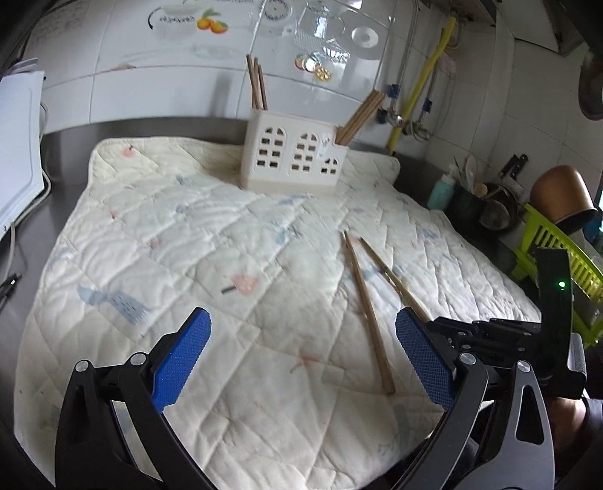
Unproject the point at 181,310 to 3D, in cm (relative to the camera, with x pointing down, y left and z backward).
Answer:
(5.4, 10.0, -16.5)

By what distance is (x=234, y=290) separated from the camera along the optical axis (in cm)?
20.0

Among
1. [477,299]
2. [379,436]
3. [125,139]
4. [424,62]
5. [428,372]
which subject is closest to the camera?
[428,372]

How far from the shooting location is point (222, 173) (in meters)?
0.434

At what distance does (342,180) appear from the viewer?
57.7 cm

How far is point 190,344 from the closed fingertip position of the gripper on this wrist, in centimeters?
6.8

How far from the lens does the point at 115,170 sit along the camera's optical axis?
31.7 centimetres

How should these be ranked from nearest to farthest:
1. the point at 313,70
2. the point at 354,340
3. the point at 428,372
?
the point at 428,372 < the point at 354,340 < the point at 313,70

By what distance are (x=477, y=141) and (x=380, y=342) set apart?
2.447 ft

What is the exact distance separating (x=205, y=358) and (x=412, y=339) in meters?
0.133

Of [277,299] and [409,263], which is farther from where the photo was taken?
[409,263]

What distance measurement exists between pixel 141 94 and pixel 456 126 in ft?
2.904

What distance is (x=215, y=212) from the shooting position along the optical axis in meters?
0.303

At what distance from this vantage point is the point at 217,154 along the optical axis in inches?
16.05

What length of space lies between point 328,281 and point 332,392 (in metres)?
0.123

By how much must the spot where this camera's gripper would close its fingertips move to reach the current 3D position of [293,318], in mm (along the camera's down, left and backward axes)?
(29, 10, -62)

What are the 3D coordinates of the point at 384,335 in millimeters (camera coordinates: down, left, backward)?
(86, -75, -197)

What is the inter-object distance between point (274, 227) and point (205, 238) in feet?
0.312

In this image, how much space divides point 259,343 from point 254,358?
1.5 cm

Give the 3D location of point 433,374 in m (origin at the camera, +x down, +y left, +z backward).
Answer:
(0.049, -0.048, -0.067)

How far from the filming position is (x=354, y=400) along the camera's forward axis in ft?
0.451

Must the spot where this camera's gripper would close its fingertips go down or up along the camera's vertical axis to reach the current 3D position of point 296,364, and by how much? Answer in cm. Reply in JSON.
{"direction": "down", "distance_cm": 5.4}

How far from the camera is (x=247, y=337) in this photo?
0.165m

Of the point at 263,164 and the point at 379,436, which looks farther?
the point at 263,164

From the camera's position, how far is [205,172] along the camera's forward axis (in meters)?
0.416

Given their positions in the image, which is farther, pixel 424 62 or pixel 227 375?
pixel 424 62

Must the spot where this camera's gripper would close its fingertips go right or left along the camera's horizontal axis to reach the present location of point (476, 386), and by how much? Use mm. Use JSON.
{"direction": "right", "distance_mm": 54}
